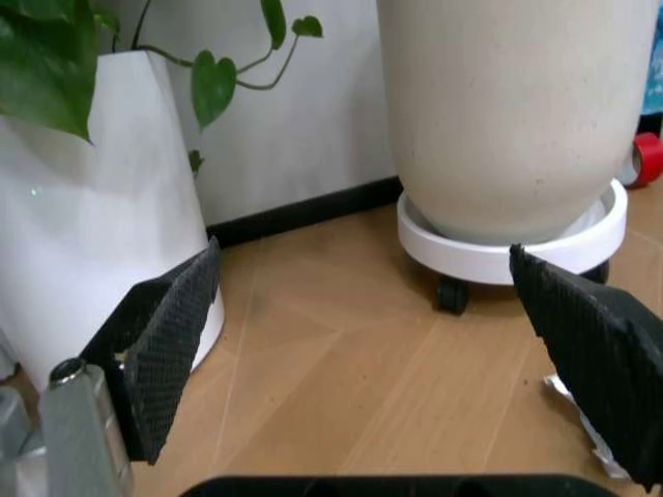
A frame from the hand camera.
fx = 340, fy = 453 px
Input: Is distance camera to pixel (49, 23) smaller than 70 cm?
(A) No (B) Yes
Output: B
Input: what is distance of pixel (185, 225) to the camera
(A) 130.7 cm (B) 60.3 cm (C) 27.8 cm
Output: B
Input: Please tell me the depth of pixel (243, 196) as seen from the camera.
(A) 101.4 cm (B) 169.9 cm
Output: A
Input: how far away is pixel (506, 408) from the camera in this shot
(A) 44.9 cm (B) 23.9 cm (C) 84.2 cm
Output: A
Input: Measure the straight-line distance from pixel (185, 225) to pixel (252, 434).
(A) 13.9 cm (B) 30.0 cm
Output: B
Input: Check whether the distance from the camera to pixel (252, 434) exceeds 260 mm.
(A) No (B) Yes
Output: B
